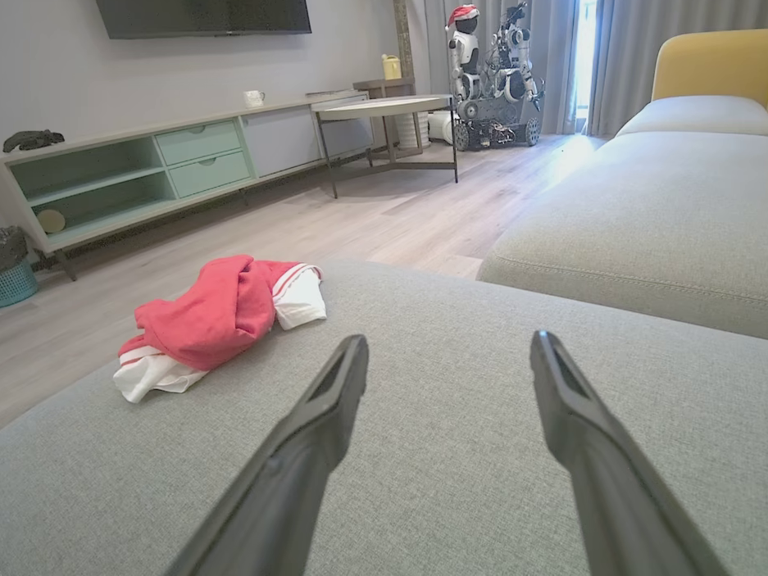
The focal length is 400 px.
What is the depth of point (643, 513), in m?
0.060
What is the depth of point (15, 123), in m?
1.579
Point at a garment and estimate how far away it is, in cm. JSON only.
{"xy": [247, 292], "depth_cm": 39.7}
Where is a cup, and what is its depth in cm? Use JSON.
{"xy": [255, 97], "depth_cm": 221.7}
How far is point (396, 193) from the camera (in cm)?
229.8
